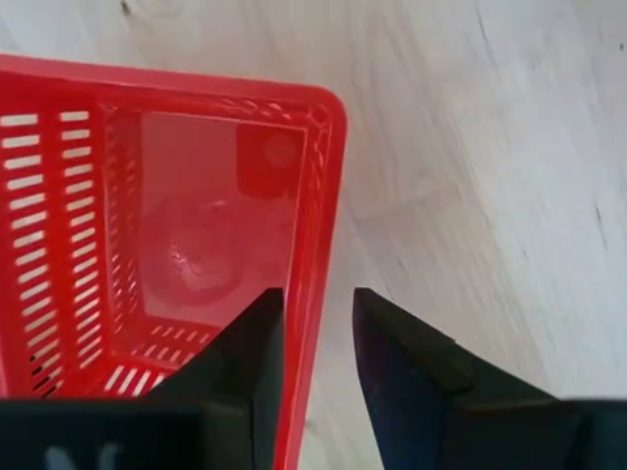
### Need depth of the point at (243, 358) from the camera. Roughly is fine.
Approximately 7 centimetres.

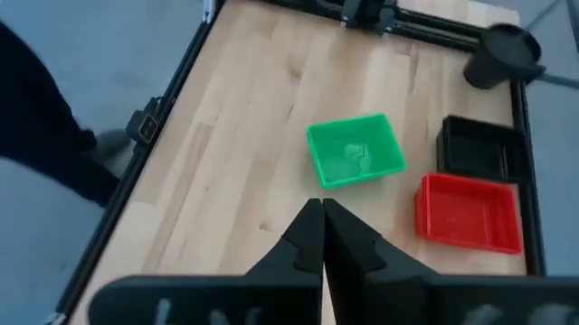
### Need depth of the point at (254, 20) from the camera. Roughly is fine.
Approximately 71 centimetres.

